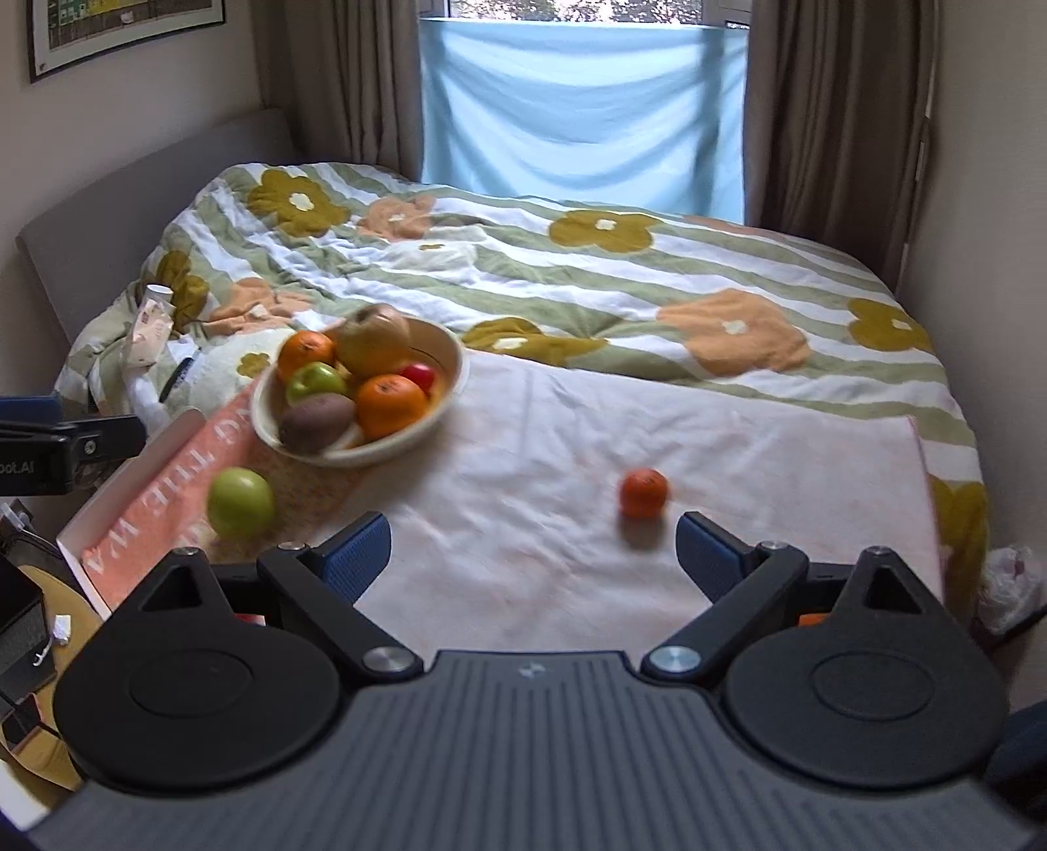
Query: Looking at the gripper camera image, is the small orange fruit seen at <390, 403> narrower than 30 mm? Write 1 for yes and 0 for no.
Result: 0
Query: Where the green apple seen at <241, 506> currently is, that's where the white cloth seen at <514, 550> should go; what's the move in the camera's left/right, up/down and forward/back directions? Use mm.
Result: 194 mm left / 24 mm up / 17 mm back
Query: What 3D move in camera directions (left/right, up/down, forward/back) takes the small orange fruit seen at <390, 403> to the position of the white cloth seen at <514, 550>? Use mm.
Result: 96 mm right / 98 mm down / 48 mm back
